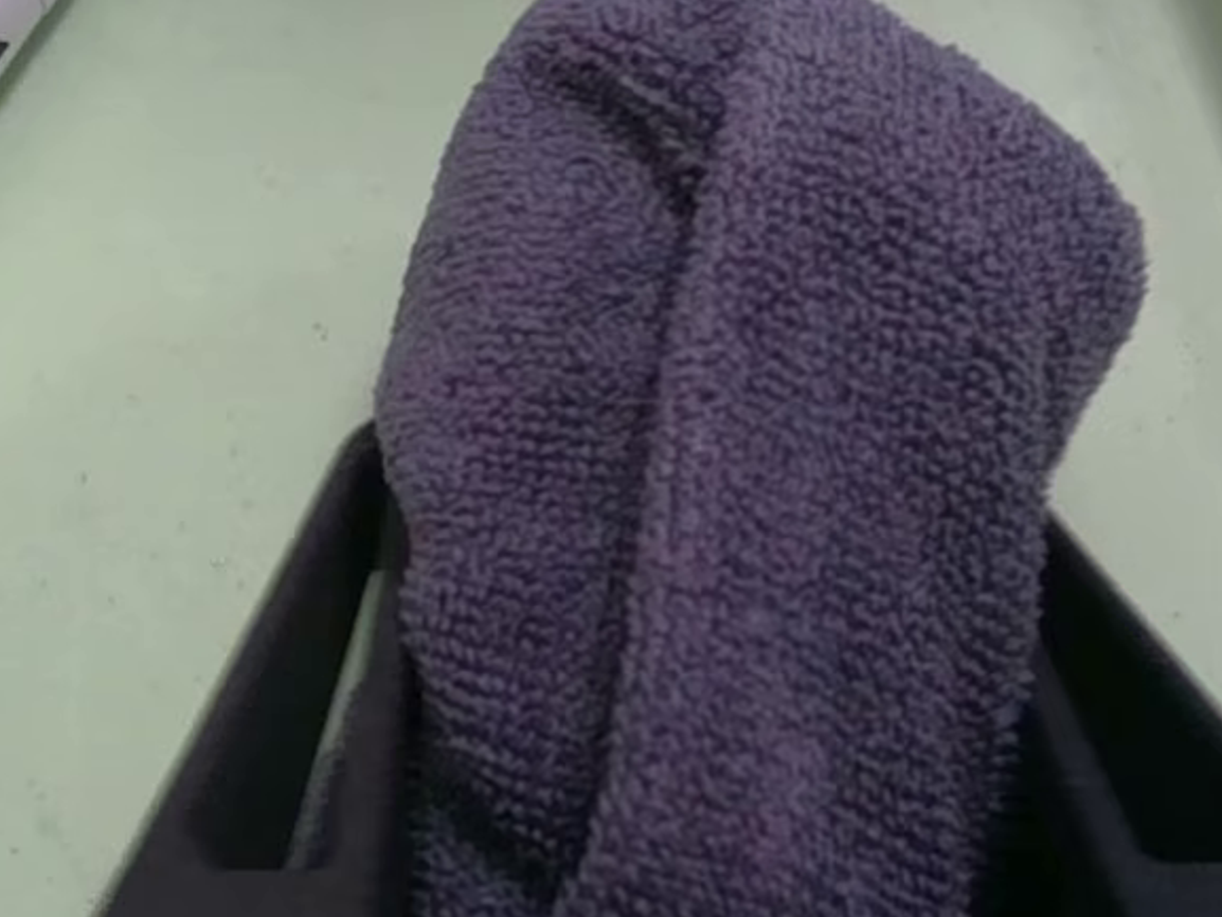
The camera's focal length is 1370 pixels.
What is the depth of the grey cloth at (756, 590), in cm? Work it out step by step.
Real size ≈ 4.7 cm
Endpoints: (406, 523), (1030, 644)
Size in the image = √((1030 - 406)² + (644 - 523)²) = 636 px
Distance from the camera = focal length · real size / size in the image = 1370 · 4.7 / 636 = 10.1 cm
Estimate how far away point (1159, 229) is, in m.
0.151
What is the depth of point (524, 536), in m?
0.103
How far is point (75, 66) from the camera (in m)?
0.153
